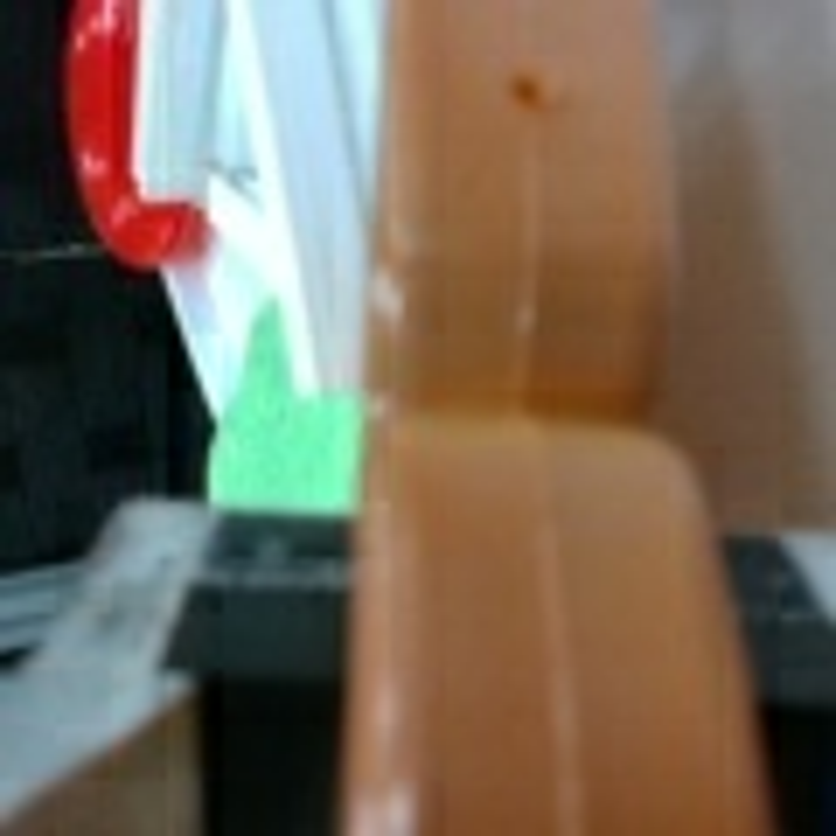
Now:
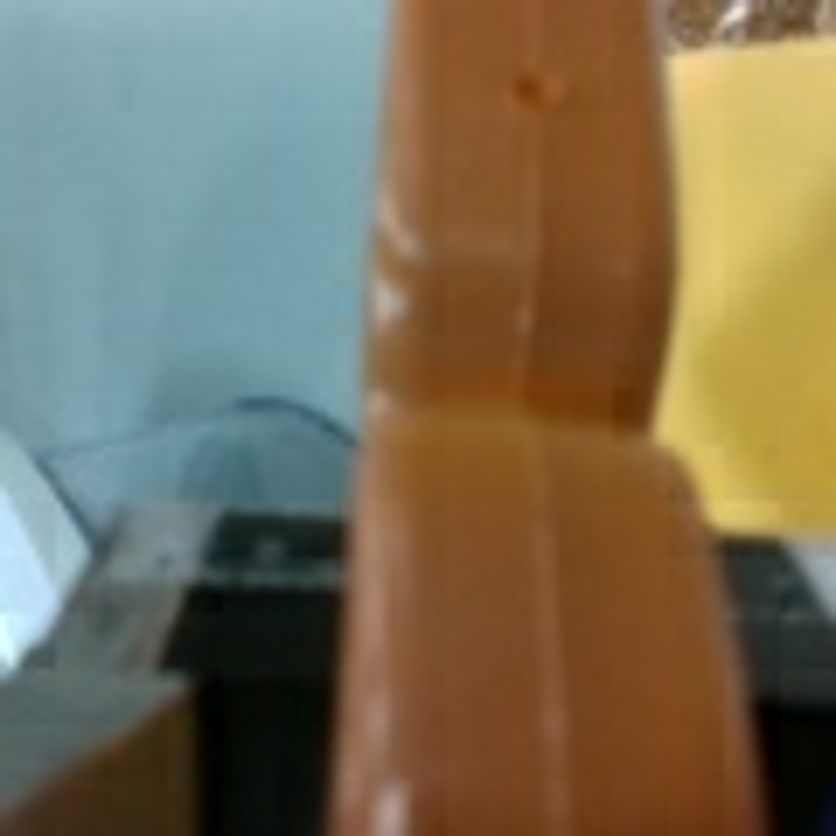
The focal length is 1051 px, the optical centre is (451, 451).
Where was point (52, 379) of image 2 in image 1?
out of view
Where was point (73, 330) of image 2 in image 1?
out of view
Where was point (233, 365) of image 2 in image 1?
out of view
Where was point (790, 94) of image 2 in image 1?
out of view
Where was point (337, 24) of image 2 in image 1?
out of view
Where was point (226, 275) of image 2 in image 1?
out of view
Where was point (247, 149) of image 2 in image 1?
out of view
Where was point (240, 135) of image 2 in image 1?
out of view
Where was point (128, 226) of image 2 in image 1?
out of view
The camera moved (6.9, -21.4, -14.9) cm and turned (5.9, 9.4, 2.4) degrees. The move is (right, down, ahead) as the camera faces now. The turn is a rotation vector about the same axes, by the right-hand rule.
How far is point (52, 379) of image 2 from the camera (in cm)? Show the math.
Same point in image 1: out of view, so can't triangulate
Estimated depth ≈ 47.2 cm
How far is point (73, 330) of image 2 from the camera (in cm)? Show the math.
Same point in image 1: out of view, so can't triangulate
Estimated depth ≈ 44.1 cm
